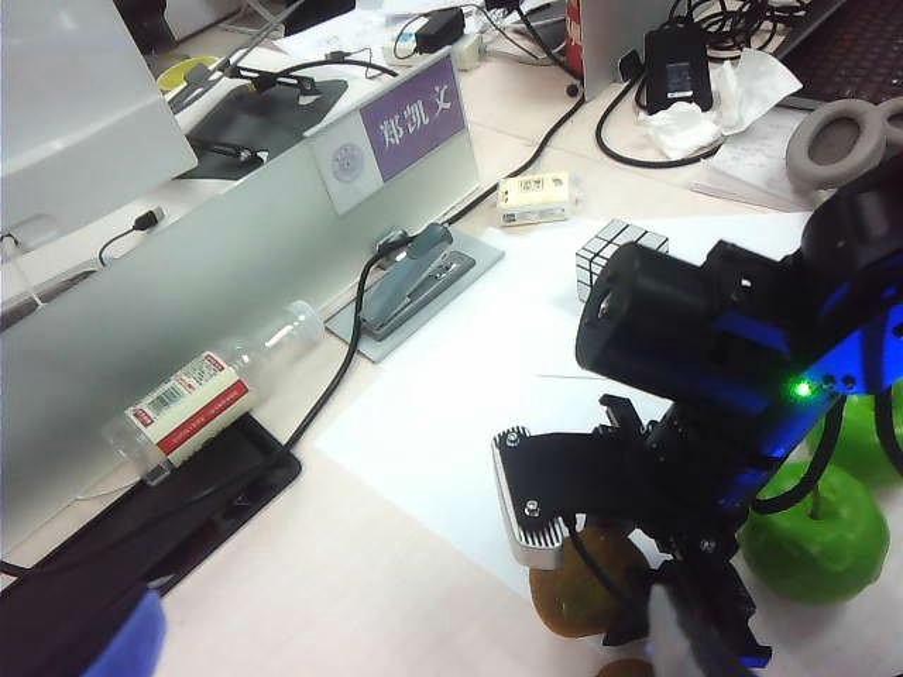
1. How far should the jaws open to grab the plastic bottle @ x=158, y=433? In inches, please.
2.4 inches
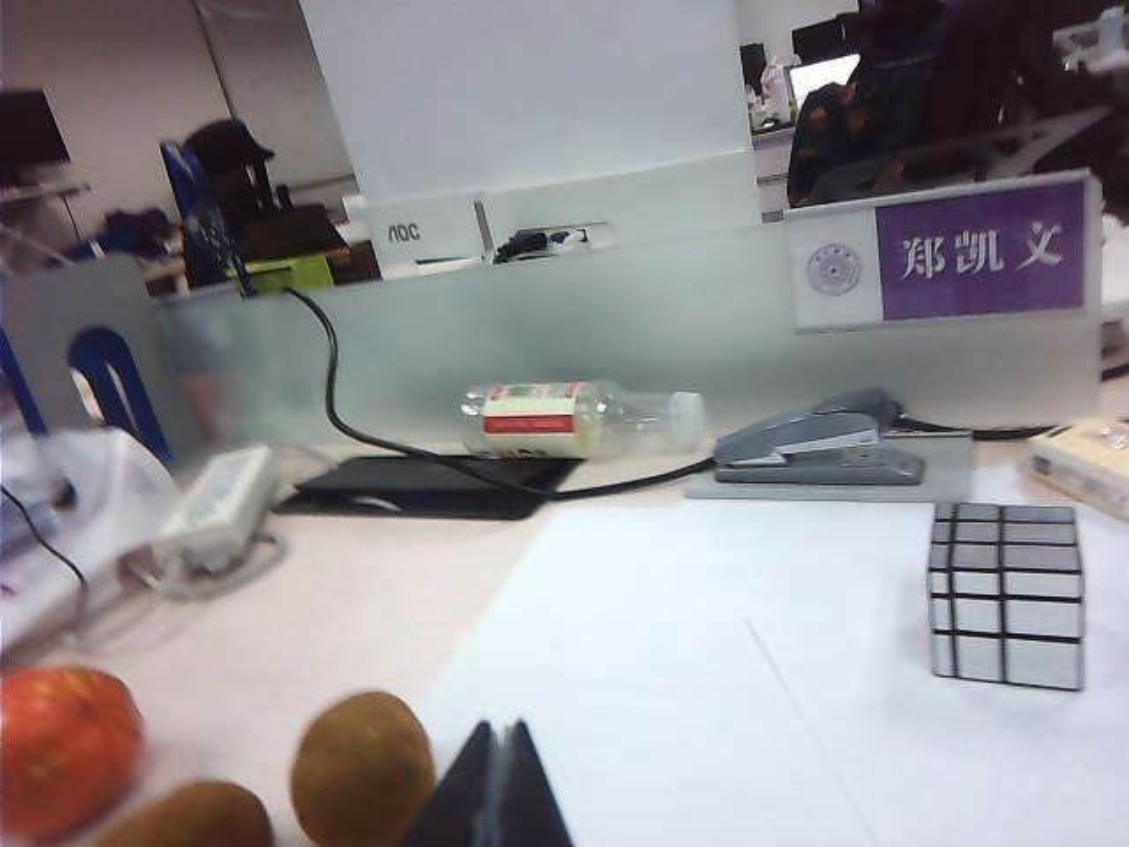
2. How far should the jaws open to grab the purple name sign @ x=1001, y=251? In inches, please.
3.1 inches
